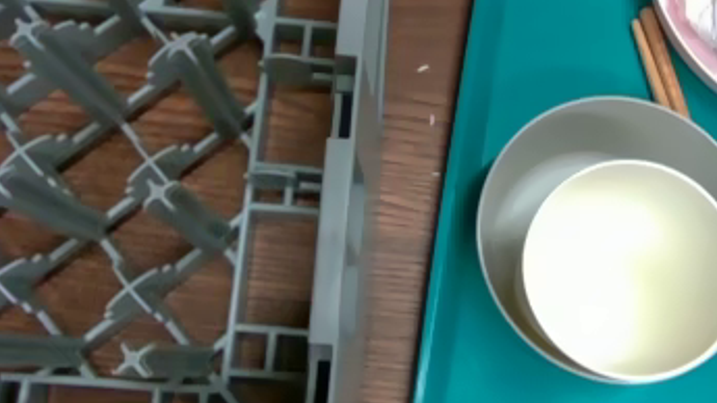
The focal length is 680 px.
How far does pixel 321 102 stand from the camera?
0.33m

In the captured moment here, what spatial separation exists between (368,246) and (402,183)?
0.121 ft

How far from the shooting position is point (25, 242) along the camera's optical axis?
1.047 feet

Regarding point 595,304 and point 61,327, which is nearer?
point 595,304

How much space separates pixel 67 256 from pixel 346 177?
0.512 ft

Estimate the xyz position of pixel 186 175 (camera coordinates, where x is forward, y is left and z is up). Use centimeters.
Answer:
(32.4, 7.8, 1.2)

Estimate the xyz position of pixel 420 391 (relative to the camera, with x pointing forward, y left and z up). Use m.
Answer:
(0.286, -0.027, -0.081)

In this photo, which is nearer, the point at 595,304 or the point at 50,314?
the point at 595,304

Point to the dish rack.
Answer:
[55,111]

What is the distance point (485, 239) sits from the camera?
274 millimetres

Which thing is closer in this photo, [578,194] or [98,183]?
[578,194]

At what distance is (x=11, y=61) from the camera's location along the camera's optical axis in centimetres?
34.1

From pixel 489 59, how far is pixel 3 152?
230 millimetres

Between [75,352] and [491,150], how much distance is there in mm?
199

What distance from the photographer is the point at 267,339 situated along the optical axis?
0.971 ft

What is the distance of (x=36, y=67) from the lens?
253 mm

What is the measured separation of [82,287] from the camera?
312 millimetres

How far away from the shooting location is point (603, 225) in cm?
22.5
